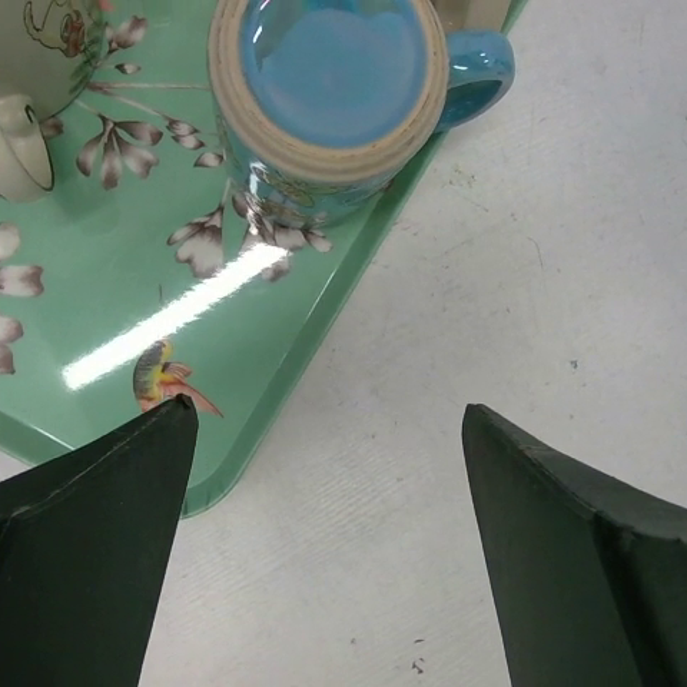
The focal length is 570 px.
What's the sideways correction so the jaws line up with the green tray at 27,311?
(a) 15.9 cm to the left (b) 15.9 cm to the right
Answer: (a)
Estimate the distance between the fingertips and the mug at 334,89.
(a) 19.1 cm (b) 11.1 cm (c) 6.5 cm (d) 32.7 cm
Answer: (b)
Determine the axial distance between the fingertips and the green tray.
(a) 11.3 cm (b) 3.8 cm (c) 6.5 cm
Answer: (a)
